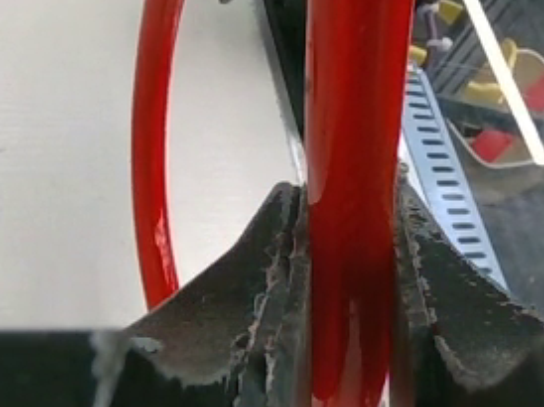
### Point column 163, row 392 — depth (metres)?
Approximately 0.045 m

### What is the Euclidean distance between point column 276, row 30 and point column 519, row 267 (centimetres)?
Approximately 22.8 cm

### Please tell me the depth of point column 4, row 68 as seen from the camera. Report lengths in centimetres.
Approximately 44.8 cm

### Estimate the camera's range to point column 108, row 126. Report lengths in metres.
Approximately 0.452 m

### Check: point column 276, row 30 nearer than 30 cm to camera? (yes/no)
No

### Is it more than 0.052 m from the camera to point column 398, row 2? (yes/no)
Yes

